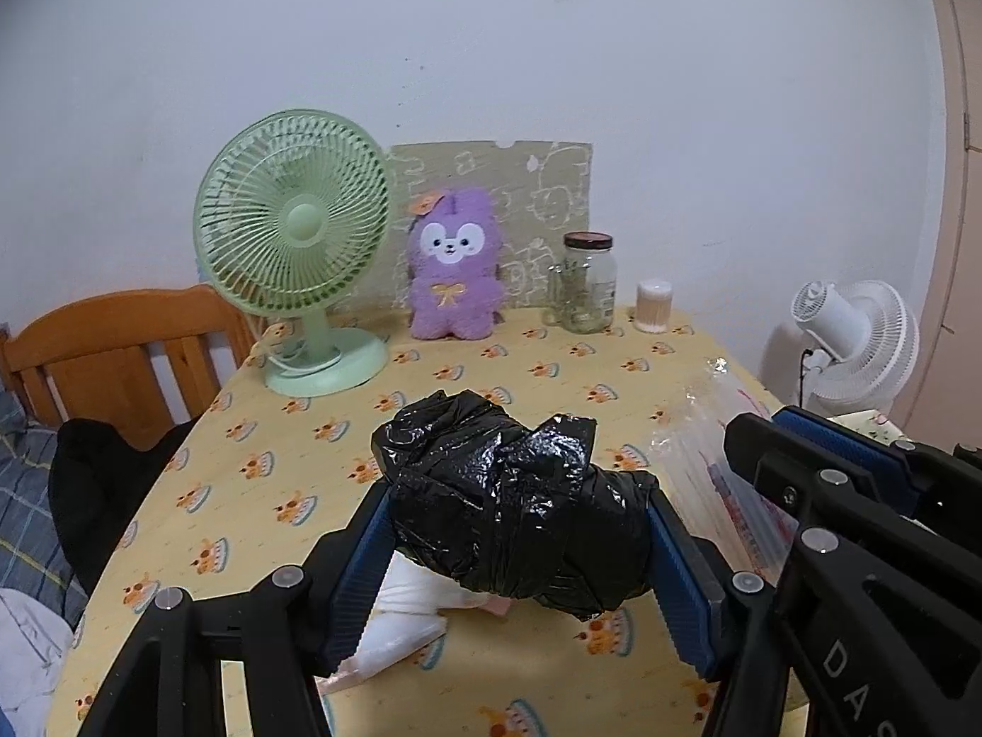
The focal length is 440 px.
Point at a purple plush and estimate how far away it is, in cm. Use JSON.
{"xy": [452, 242], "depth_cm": 58.4}
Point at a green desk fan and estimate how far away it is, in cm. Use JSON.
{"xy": [291, 204], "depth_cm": 35.0}
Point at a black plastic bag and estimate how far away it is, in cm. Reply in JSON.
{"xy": [507, 508], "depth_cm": 10.0}
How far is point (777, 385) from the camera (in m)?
0.901
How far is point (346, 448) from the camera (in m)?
0.400
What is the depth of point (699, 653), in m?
0.060
